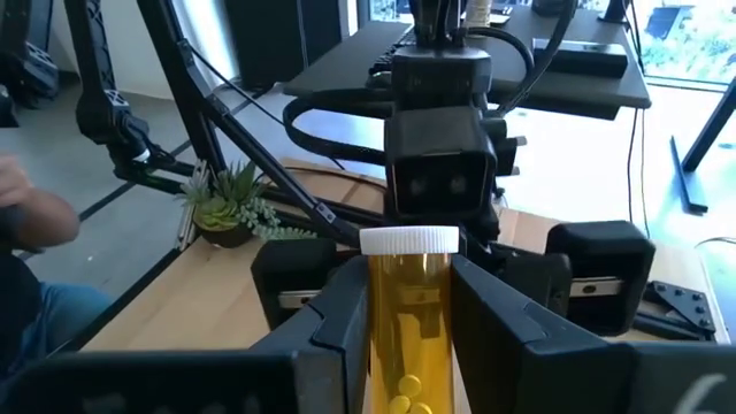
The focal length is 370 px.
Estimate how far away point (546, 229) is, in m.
0.62
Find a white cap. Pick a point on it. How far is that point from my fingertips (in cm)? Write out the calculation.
Where the fingertips would meet: at (411, 270), depth ≈ 10.9 cm
White cap: at (412, 239), depth ≈ 9.7 cm
Ahead = object depth - fingertip depth = 9.7 - 10.9 = -1.2 cm
Right of the fingertips ≈ -0.1 cm
Down from the fingertips ≈ -1.0 cm
Straight-line distance = √(ahead² + right² + down²) = √((-1.2)² + (-0.1)² + (-1.0)²) = 1.6 cm
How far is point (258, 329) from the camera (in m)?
0.49
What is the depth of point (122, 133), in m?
0.71
